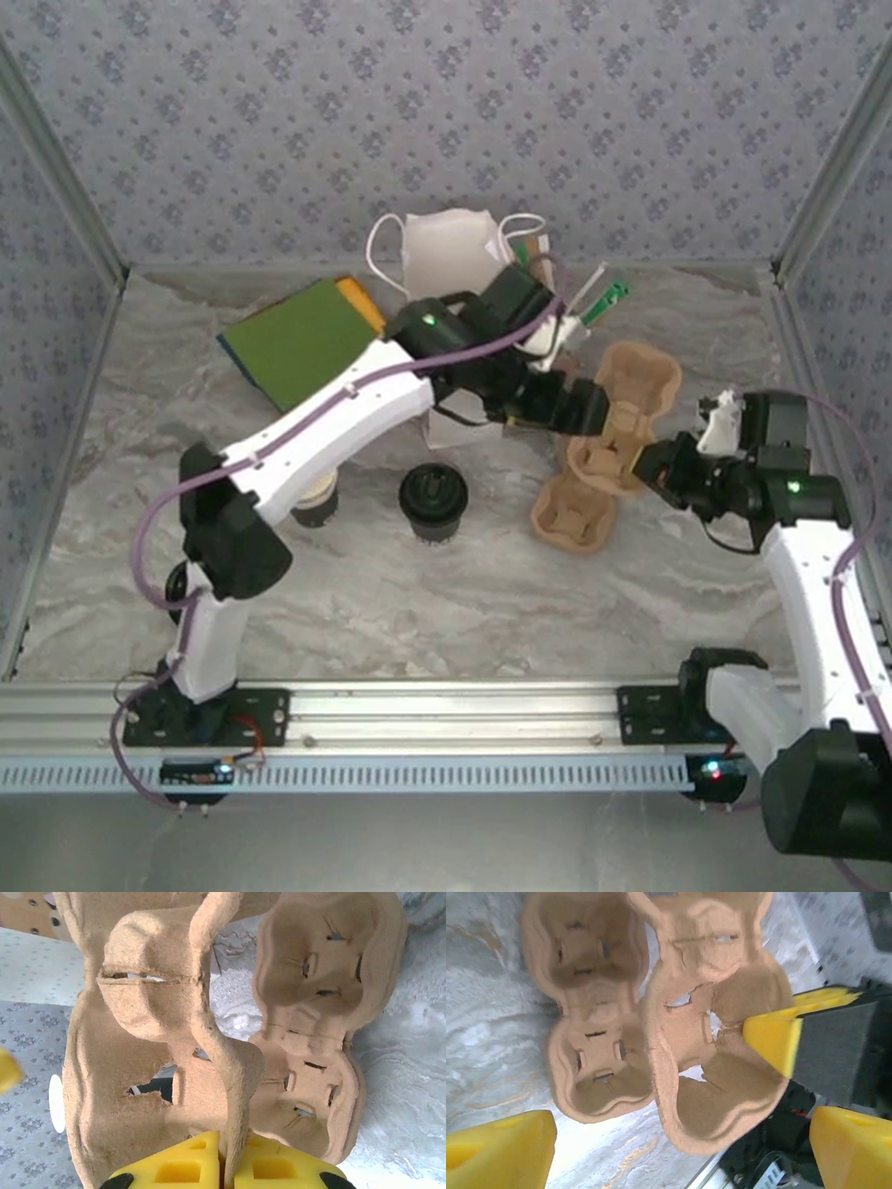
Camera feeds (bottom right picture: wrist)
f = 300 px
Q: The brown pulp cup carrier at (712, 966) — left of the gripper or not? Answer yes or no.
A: no
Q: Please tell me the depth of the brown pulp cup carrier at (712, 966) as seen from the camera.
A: around 14.3 cm
